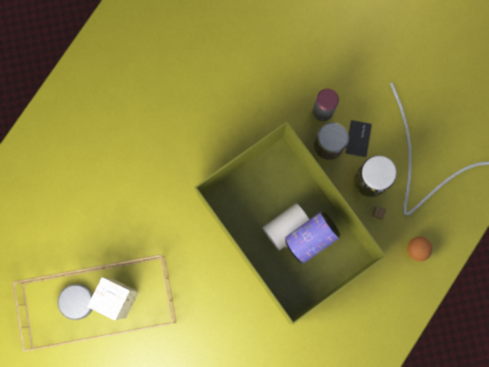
From where this photo was taken, how far away is the can at pixel (331, 141)?
A) 6.9 feet B) 23.5 feet C) 12.7 feet
=> A)
What's the distance to the point at (378, 112) from the camera position?
A) 7.2 feet B) 4.9 feet
=> A)
what depth is the point at (364, 35) at
A) 12.9 feet B) 4.2 feet C) 22.7 feet D) 7.3 feet
=> D)
Please give distance of the point at (248, 196) from the can at pixel (331, 141).
A) 1.7 feet B) 0.4 feet C) 0.8 feet
=> C)
